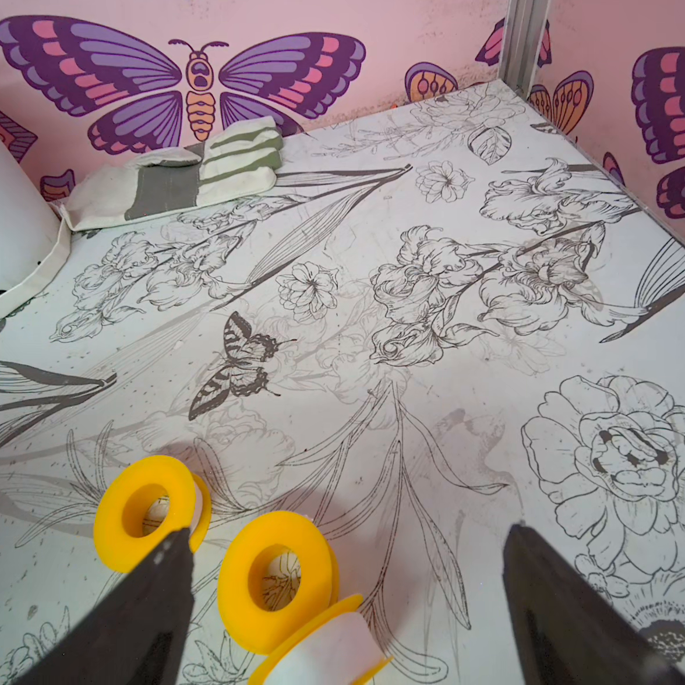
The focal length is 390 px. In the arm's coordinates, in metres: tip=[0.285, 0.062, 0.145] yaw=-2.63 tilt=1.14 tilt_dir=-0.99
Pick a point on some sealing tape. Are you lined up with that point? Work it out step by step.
Sealing tape: at (332, 652)
Spot straight below the gripper: (388, 613)
Error right in the picture ≈ -0.019 m
Error up in the picture ≈ -0.016 m
Picture right, in the arm's axes = (cos(yaw), sin(yaw)) = (cos(-2.63), sin(-2.63)) = (-0.872, -0.490)
Picture up, in the arm's axes = (-sin(yaw), cos(yaw)) = (0.490, -0.872)
Move = error right × picture right + error up × picture up = -0.019 × (-0.872, -0.490) + (-0.016) × (0.490, -0.872) = (0.009, 0.023) m
Goal = tip + move = (0.285, 0.062) + (0.009, 0.023) = (0.294, 0.085) m
Distance to move = √(0.009² + 0.023²) = 0.025 m
Lined up (within 0.02 m)? 0.025 ≥ 0.02, so no
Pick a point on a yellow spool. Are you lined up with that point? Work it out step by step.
Yellow spool: at (282, 530)
Spot straight below the gripper: (388, 613)
Error right in the picture ≈ -0.052 m
Error up in the picture ≈ 0.032 m
Picture right, in the arm's axes = (cos(yaw), sin(yaw)) = (cos(-2.63), sin(-2.63)) = (-0.872, -0.490)
Picture up, in the arm's axes = (-sin(yaw), cos(yaw)) = (0.490, -0.872)
Move = error right × picture right + error up × picture up = -0.052 × (-0.872, -0.490) + 0.032 × (0.490, -0.872) = (0.061, -0.002) m
Goal = tip + move = (0.285, 0.062) + (0.061, -0.002) = (0.346, 0.060) m
Distance to move = √(0.061² + (-0.002)²) = 0.061 m
Lined up (within 0.02 m)? 0.061 ≥ 0.02, so no
